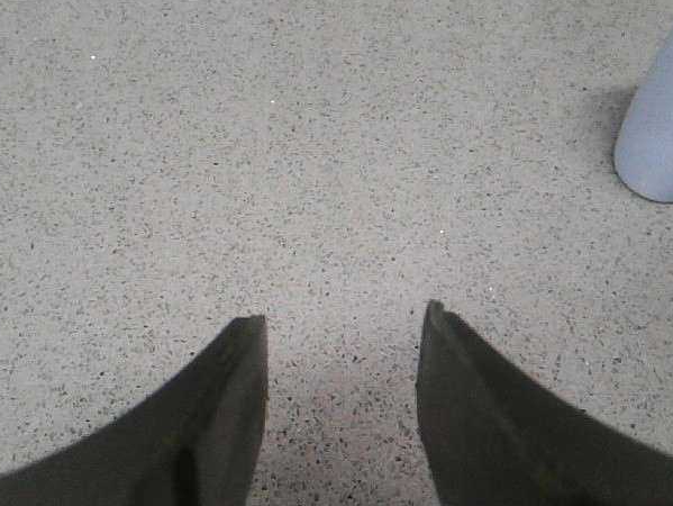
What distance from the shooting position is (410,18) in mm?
398

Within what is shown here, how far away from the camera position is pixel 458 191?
33.5 cm

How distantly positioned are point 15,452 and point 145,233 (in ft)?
0.41

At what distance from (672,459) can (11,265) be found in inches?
13.20

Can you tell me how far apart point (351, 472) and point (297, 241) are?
0.413 feet

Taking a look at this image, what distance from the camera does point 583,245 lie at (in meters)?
0.32

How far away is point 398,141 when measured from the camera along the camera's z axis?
351 millimetres

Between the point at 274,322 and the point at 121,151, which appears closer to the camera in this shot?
the point at 274,322

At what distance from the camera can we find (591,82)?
37.0 centimetres

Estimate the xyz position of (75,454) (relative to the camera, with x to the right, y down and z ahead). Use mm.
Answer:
(-32, 25, 70)

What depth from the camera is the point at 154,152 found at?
349 millimetres

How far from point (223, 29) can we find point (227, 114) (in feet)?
0.26

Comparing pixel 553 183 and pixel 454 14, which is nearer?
pixel 553 183

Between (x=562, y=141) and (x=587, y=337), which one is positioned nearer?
(x=587, y=337)

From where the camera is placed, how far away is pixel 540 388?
85 mm

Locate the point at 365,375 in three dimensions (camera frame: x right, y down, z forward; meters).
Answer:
(0.015, 0.063, 0.289)

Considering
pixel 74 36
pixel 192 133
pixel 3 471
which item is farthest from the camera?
pixel 74 36

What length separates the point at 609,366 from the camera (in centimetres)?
29.0

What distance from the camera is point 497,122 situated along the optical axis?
1.171 ft

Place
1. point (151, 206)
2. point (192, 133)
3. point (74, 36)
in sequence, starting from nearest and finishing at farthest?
1. point (151, 206)
2. point (192, 133)
3. point (74, 36)

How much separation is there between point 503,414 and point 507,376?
0.01 meters

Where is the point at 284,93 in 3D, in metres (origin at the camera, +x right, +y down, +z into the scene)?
(-0.035, -0.108, 0.368)

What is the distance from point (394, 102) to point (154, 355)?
21.6cm
